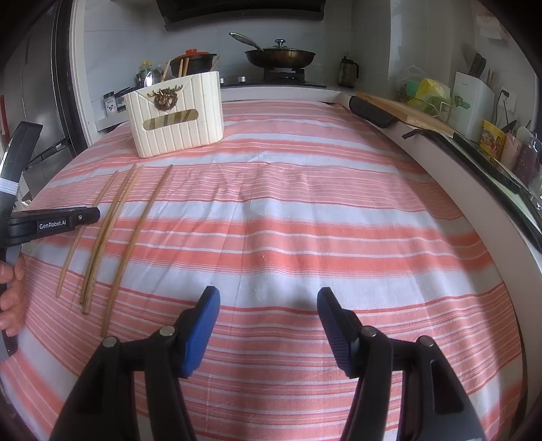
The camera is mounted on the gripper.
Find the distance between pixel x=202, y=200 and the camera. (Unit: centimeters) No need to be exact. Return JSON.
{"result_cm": 20}

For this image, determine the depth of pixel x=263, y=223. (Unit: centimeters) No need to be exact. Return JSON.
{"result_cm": 18}

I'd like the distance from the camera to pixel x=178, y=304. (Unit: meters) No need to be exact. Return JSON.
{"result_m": 0.13}

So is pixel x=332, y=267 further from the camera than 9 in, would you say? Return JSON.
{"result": false}

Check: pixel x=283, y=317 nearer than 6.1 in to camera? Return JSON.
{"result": true}

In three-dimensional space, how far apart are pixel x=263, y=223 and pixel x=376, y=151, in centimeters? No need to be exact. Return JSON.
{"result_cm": 27}

